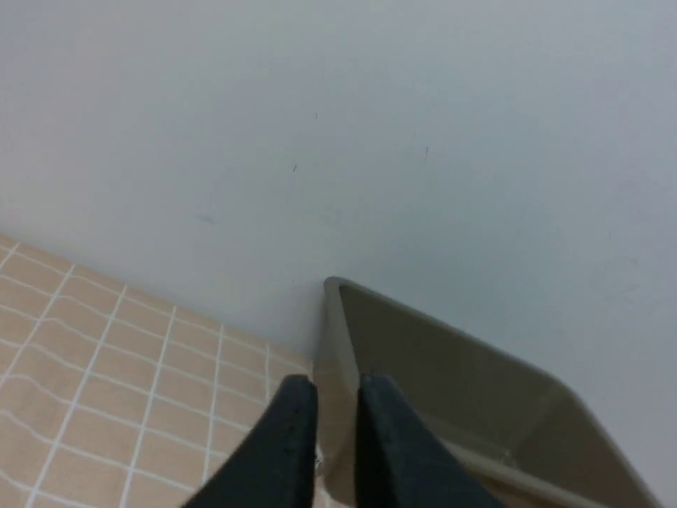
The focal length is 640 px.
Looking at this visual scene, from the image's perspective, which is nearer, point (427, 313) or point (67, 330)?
point (67, 330)

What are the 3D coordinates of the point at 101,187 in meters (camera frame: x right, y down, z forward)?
(-0.206, -0.058, 0.552)

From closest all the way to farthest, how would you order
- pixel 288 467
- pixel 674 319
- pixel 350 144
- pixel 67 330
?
pixel 288 467, pixel 67 330, pixel 350 144, pixel 674 319

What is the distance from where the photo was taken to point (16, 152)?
20.94 inches

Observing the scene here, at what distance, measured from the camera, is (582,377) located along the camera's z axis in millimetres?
705

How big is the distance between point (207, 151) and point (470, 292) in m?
0.293

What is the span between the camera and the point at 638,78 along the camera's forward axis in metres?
0.572

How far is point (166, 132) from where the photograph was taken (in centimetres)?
54.0

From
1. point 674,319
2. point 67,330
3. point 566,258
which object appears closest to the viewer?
point 67,330

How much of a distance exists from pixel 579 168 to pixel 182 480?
44.2 centimetres

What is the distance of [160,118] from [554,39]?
1.114 feet

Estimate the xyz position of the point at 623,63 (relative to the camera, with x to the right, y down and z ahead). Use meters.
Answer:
(0.248, -0.166, 0.564)

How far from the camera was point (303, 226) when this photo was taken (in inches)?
23.33

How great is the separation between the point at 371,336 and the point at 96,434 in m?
0.291

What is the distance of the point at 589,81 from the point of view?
0.567 m

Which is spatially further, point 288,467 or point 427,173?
point 427,173

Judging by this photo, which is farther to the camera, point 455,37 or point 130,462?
point 455,37

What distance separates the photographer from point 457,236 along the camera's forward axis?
61.7cm

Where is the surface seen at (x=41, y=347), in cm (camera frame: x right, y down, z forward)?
(-20.7, 6.5, 44.0)

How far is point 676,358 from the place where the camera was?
0.709 metres

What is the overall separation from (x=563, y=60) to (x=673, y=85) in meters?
0.108

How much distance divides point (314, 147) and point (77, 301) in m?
0.237

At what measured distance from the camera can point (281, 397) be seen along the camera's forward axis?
0.104 metres
